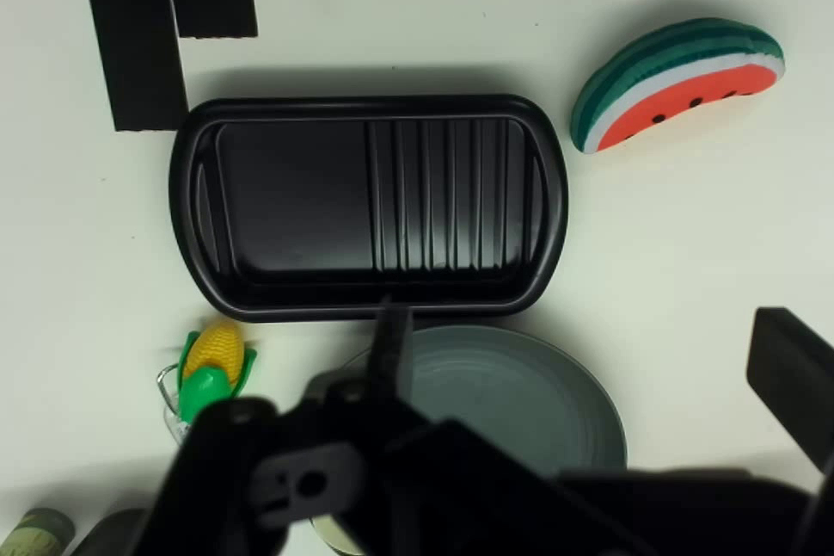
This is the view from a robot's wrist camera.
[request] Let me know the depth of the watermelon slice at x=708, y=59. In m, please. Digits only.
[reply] 0.368
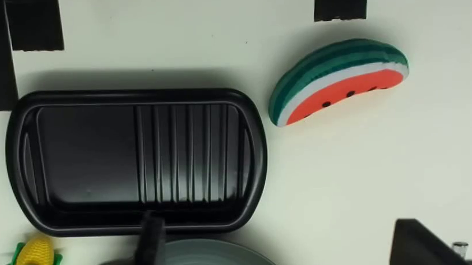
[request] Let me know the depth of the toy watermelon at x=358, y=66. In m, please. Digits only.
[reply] 0.378
